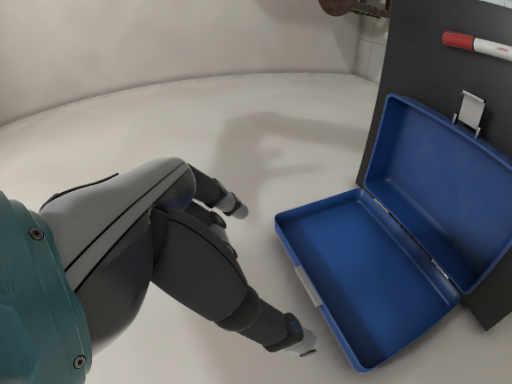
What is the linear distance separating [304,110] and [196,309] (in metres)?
0.86

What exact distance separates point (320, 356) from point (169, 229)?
0.26 meters

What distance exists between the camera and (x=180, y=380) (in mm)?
220

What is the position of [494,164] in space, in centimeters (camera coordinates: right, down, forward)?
(29.3, -3.4, 21.8)

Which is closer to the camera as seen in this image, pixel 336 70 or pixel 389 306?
pixel 389 306

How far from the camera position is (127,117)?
80.9 centimetres

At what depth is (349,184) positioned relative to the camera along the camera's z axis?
0.52 m

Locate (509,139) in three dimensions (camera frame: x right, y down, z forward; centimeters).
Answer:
(29.8, -6.2, 19.2)

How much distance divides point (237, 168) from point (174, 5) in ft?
3.32

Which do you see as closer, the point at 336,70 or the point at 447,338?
the point at 447,338

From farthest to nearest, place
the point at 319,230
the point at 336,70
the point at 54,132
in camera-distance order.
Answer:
the point at 336,70
the point at 54,132
the point at 319,230

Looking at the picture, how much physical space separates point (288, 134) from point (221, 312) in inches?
25.53

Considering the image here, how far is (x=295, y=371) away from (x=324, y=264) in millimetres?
151

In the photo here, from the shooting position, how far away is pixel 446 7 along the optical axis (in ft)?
0.69

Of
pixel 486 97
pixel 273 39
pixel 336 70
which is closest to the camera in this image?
pixel 486 97

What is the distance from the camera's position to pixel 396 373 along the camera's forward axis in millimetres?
219

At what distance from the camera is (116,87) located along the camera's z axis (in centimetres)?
111.0

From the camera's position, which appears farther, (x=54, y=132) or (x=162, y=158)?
(x=54, y=132)

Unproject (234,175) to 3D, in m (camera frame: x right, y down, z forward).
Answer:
(-0.045, -0.034, 0.530)

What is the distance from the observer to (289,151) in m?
0.62

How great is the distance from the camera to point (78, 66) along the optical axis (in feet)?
3.15

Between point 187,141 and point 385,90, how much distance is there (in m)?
0.49

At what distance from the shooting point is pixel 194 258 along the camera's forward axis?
0.08 m
